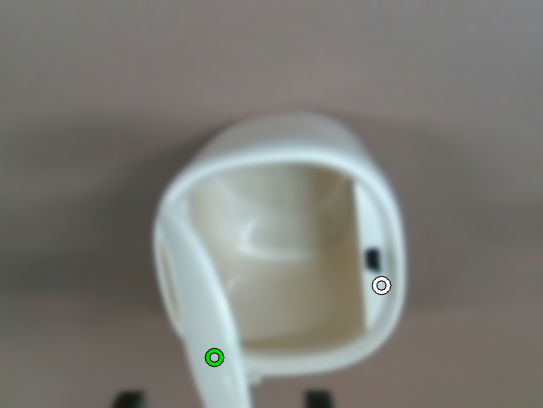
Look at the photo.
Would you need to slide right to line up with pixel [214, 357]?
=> No.
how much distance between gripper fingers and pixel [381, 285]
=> I estimate 16.0 centimetres.
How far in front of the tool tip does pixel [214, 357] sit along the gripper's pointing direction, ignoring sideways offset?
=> Around 11.9 centimetres forward.
